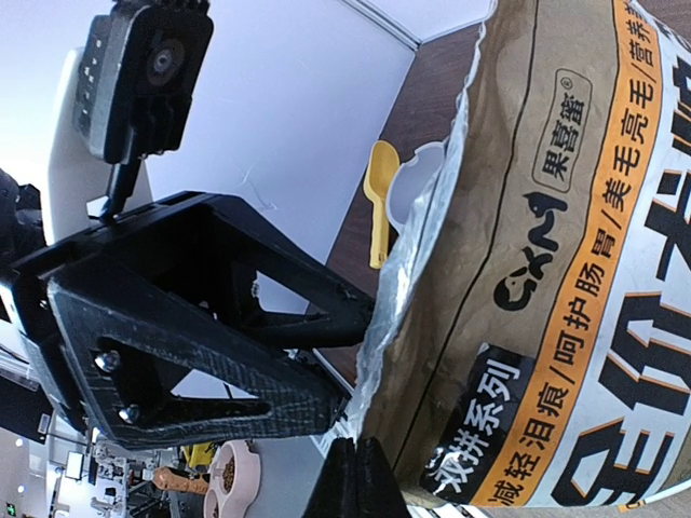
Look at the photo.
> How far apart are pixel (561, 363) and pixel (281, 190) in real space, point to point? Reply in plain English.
Approximately 69.2cm.
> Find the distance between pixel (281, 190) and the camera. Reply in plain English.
It's about 73.9cm away.
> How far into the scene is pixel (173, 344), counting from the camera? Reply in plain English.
8.2cm from the camera.
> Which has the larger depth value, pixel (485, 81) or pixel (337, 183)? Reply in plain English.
Pixel (337, 183) sits farther back.
